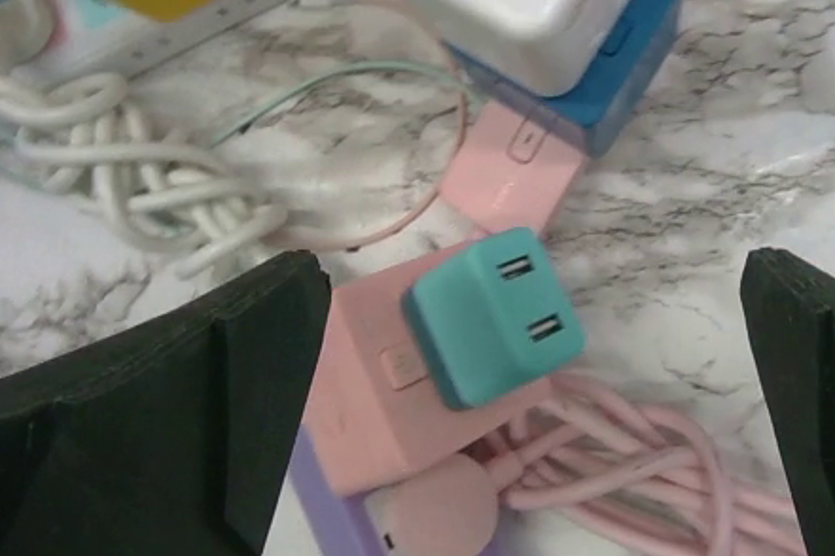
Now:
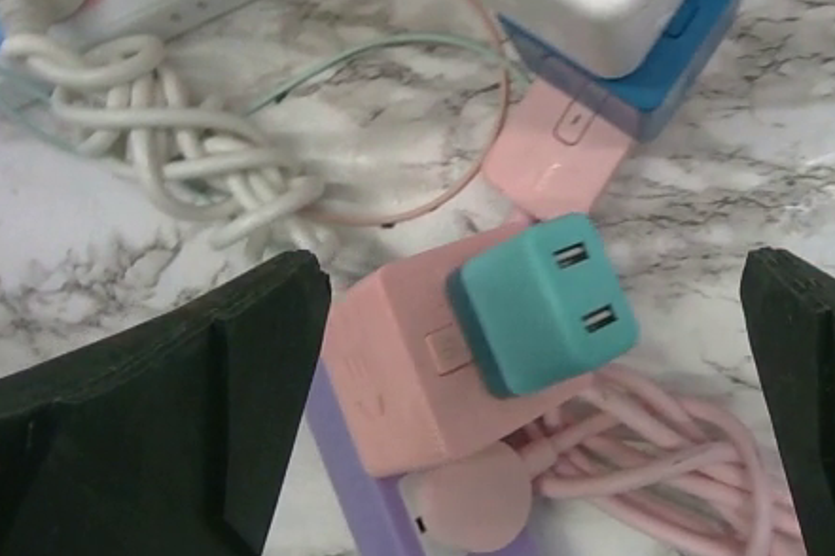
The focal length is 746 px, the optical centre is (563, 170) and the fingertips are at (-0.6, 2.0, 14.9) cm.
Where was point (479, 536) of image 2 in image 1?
[447, 549]
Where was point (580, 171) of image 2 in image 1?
[535, 187]
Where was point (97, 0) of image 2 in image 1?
[60, 41]
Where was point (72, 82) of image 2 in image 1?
[36, 121]
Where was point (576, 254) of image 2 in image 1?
[521, 266]
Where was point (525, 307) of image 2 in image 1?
[474, 319]
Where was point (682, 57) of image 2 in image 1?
[619, 74]
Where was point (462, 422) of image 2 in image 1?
[420, 435]
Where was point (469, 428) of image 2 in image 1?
[427, 441]
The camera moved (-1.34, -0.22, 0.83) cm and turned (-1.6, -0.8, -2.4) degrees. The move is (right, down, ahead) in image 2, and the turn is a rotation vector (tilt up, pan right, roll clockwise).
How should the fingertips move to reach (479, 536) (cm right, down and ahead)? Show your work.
Same point in image 1: (447, 549)
Lens distortion: small
Corrected for the turn = (447, 549) rotated by (1.6, 0.8, 2.4) degrees = (444, 518)
Disparity in x = 444 - 479 = -35 px
Pixels from centre = 444 - 563 = -119 px
Depth = (focal length * move right - pixels from centre * move ahead) / disparity = (746 * (-1.34) - (-119) * 0.83) / (-35) = (-999.64 - (-98.77)) / (-35) = -900.87 / (-35) = 25.7 cm
Right of the camera = (x - centre x) * depth / focal length = (479 - 563) * 25.7 / 746 = -2.9 cm
Down from the camera = (y - centre y) * depth / focal length = (536 - 170) * 25.7 / 746 = 12.6 cm
Offset = (right, down, depth) - fingertips = (-2.9, 12.6, 25.7) - (-0.6, 2.0, 14.9) = (-2.3, 10.6, 10.8) cm
Between the fingers? no
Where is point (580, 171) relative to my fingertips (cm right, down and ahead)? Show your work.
Same point in image 1: (535, 187)
Lens distortion: small
Corrected for the turn = (535, 187) rotated by (1.6, 0.8, 2.4) degrees = (545, 165)
Disparity in x = 545 - 580 = -35 px
Pixels from centre = 545 - 563 = -18 px
Depth = (focal length * move right - pixels from centre * move ahead) / disparity = (746 * (-1.34) - (-18) * 0.83) / (-35) = (-999.64 - (-14.94)) / (-35) = -984.7 / (-35) = 28.1 cm
Right of the camera = (x - centre x) * depth / focal length = (580 - 563) * 28.1 / 746 = 0.6 cm
Down from the camera = (y - centre y) * depth / focal length = (171 - 170) * 28.1 / 746 = 0.0 cm
Offset = (right, down, depth) - fingertips = (0.6, 0.0, 28.1) - (-0.6, 2.0, 14.9) = (1.2, -2.0, 13.2) cm
Between the fingers? no
